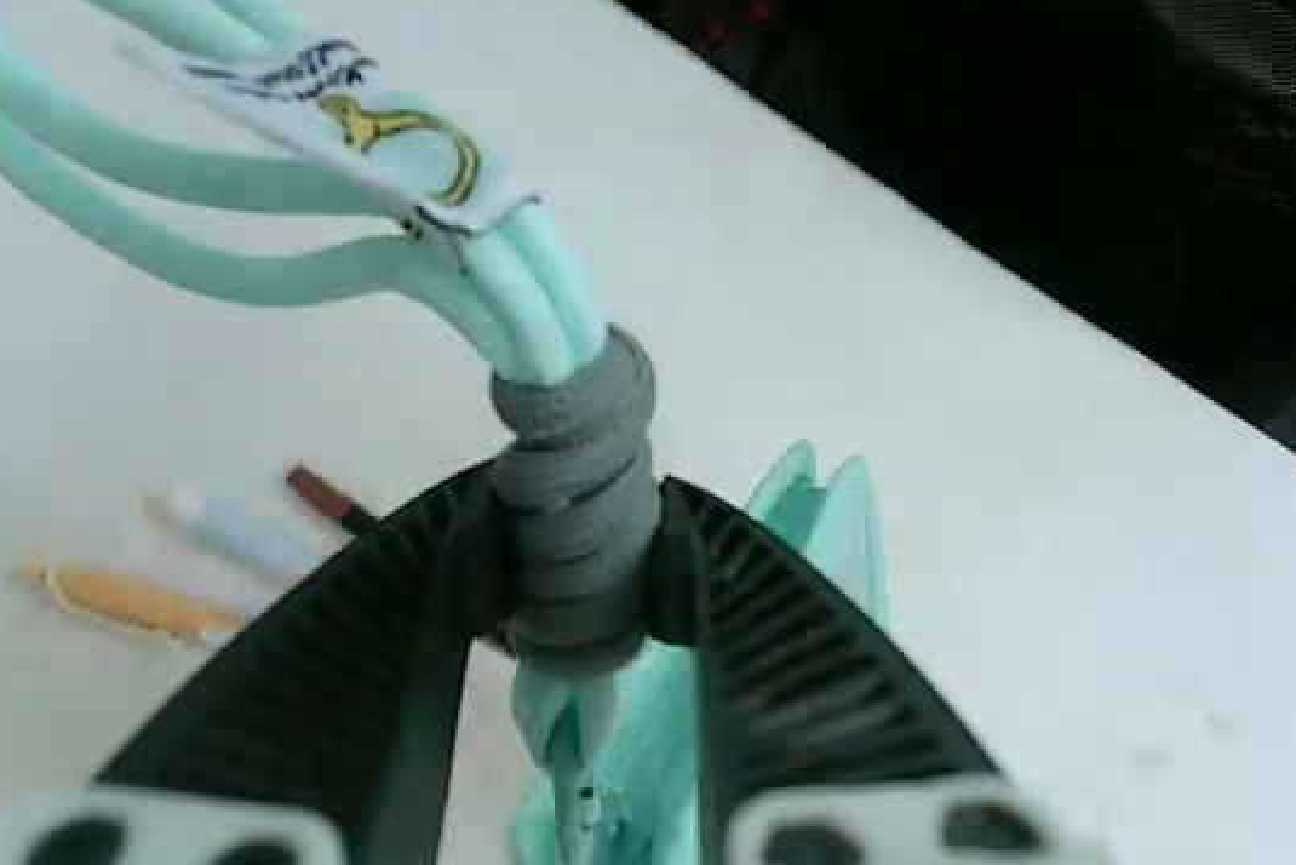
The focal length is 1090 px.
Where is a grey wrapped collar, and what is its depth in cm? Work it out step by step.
Pixel: (589, 408)
Edges: (511, 507), (661, 499)
Apparent size = √((661 - 511)² + (507 - 499)²) = 150 px
Actual size ≈ 1.7 cm
Depth = focal length · actual size / apparent size = 1090 · 1.7 / 150 = 12.4 cm
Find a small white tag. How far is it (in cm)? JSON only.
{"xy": [340, 115], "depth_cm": 10.7}
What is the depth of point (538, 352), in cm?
11.3
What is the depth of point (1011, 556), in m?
0.421
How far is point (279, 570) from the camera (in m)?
0.379
